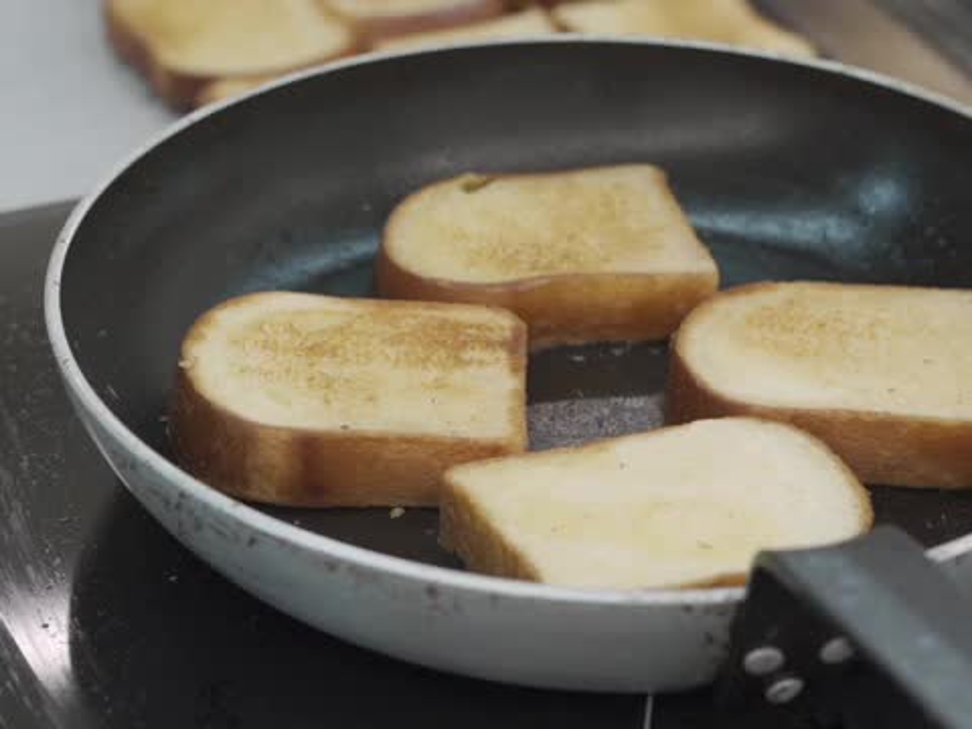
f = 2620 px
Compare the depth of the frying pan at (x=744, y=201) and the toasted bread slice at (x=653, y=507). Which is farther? the frying pan
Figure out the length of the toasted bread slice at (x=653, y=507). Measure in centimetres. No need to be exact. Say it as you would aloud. ten centimetres
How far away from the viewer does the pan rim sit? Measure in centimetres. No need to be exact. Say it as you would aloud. fifty-five centimetres
